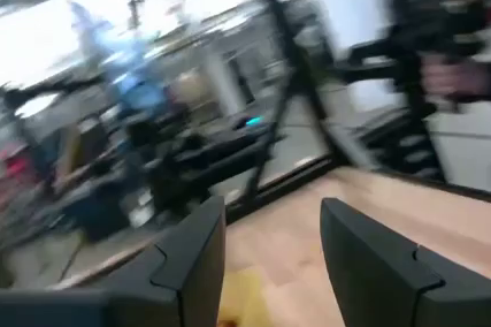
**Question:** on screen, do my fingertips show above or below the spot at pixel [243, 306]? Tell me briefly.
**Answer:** The fingertips appear above the spot at pixel [243, 306] in the 2D image.

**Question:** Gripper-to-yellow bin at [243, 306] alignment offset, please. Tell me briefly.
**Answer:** Translate 0.3 in left and 8.8 in down.

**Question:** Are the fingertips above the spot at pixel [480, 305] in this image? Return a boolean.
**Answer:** True.

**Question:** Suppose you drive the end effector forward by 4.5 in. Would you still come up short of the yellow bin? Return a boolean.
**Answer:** true

